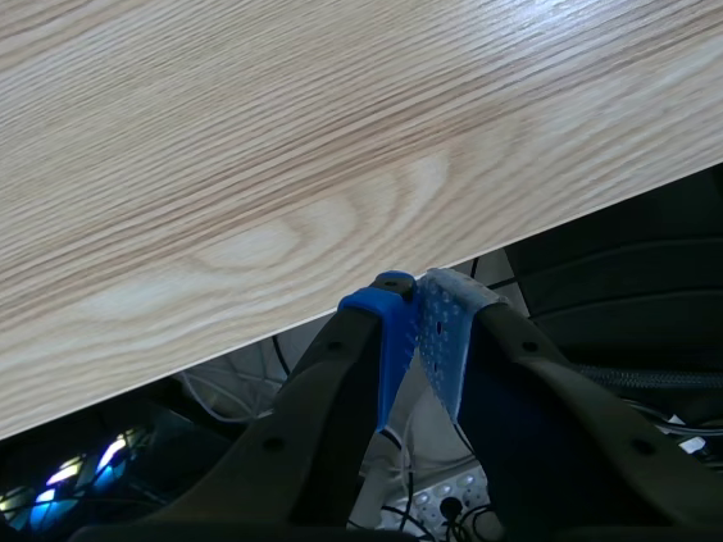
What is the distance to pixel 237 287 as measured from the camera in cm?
16.6

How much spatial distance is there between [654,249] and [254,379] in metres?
0.783

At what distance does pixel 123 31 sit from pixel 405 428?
32.91 inches

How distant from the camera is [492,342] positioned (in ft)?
0.308

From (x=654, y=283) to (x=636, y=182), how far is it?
0.252 meters

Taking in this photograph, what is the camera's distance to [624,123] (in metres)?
0.144

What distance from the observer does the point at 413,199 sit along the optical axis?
155mm

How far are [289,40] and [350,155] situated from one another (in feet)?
0.139

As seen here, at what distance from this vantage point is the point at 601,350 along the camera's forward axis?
0.364 m

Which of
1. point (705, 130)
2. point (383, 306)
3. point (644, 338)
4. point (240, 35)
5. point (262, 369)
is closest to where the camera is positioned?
point (383, 306)

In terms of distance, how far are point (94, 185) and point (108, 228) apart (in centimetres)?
1.6

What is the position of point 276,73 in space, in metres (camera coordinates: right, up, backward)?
(-0.027, 0.063, -0.162)

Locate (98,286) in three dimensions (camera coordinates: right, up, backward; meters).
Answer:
(-0.090, -0.005, -0.175)

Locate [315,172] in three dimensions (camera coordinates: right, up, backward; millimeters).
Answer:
(-14, 31, -161)

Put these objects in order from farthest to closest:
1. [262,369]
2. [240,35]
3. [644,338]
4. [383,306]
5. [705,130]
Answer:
[262,369]
[644,338]
[240,35]
[705,130]
[383,306]

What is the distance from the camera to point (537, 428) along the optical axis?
0.080 meters

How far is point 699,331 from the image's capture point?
0.350 m

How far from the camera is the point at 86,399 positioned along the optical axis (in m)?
0.177

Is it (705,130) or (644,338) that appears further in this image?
(644,338)

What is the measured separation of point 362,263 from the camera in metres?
0.159

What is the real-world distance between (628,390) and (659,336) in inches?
1.84

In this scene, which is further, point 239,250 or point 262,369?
point 262,369

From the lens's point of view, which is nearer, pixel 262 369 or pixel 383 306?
pixel 383 306
